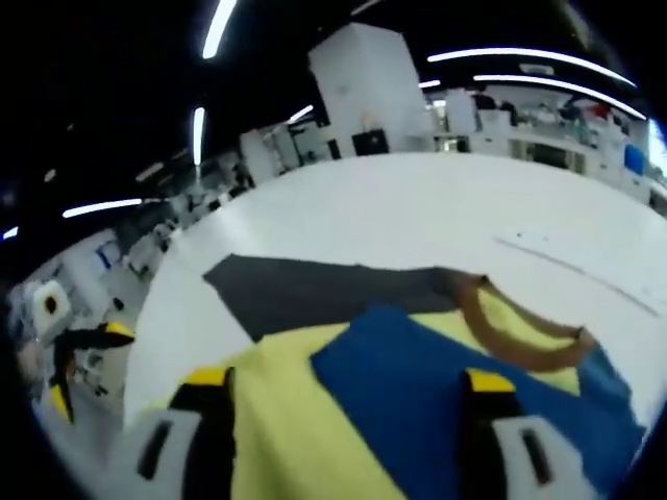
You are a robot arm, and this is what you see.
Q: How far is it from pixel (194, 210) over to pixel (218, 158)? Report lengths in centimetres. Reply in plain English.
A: A string stretched from pixel (194, 210) to pixel (218, 158) would measure 150.3 cm.
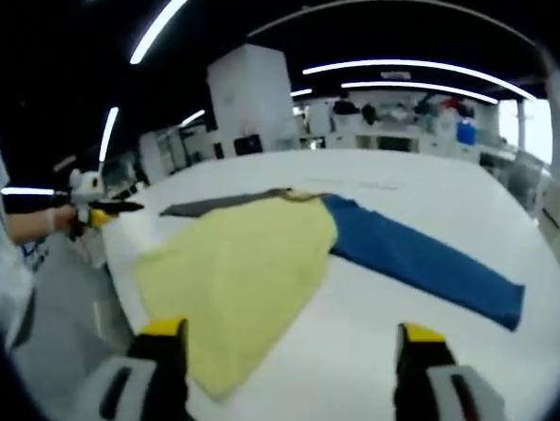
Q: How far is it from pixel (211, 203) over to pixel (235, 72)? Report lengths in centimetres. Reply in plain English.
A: A string stretched from pixel (211, 203) to pixel (235, 72) would measure 303.9 cm.
